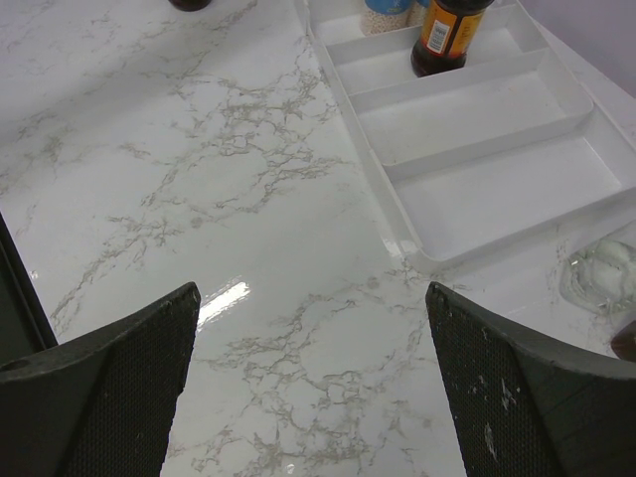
* **the white tray @ (482, 154) along-axis offset from the gripper tips:** 27 cm
* **the yellow-capped sauce bottle @ (451, 22) along-axis offset from the gripper tips:** 35 cm
* **fingertip-to-yellow-capped sauce bottle @ (451, 22) lateral offset:** right 15 cm
